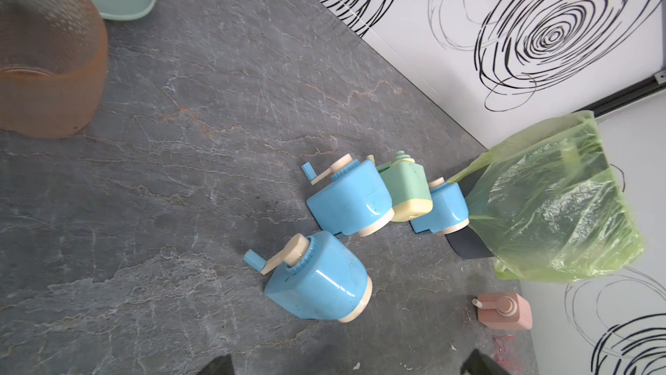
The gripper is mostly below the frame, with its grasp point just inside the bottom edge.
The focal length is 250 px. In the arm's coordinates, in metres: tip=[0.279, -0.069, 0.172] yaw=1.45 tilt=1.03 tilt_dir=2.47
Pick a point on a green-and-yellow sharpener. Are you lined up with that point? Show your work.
Green-and-yellow sharpener: pixel (407, 190)
Going straight down, the gripper lands at: (220, 341)
Gap right in the image ≈ 0.174 m
Gap up in the image ≈ 0.160 m
Image right, in the arm's axes = (cos(yaw), sin(yaw)) = (cos(1.45), sin(1.45)) = (0.121, 0.993)
Image up, in the arm's axes = (-sin(yaw), cos(yaw)) = (-0.993, 0.121)
Move = gap right · image right + gap up · image up = 0.174 · (0.121, 0.993) + 0.160 · (-0.993, 0.121) = (-0.138, 0.192) m
Goal = tip + move = (0.279, -0.069) + (-0.138, 0.192) = (0.141, 0.123) m
Length of the move = √((-0.138)² + 0.192²) = 0.236 m
Lined up (within 0.02 m)? 0.236 ≥ 0.02, so no
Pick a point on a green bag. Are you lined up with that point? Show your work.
Green bag: pixel (551, 198)
Going straight down, the gripper lands at: (220, 341)
Gap right in the image ≈ 0.322 m
Gap up in the image ≈ 0.154 m
Image right, in the arm's axes = (cos(yaw), sin(yaw)) = (cos(1.45), sin(1.45)) = (0.121, 0.993)
Image up, in the arm's axes = (-sin(yaw), cos(yaw)) = (-0.993, 0.121)
Move = gap right · image right + gap up · image up = 0.322 · (0.121, 0.993) + 0.154 · (-0.993, 0.121) = (-0.114, 0.338) m
Goal = tip + move = (0.279, -0.069) + (-0.114, 0.338) = (0.165, 0.269) m
Length of the move = √((-0.114)² + 0.338²) = 0.357 m
Lined up (within 0.02 m)? 0.357 ≥ 0.02, so no
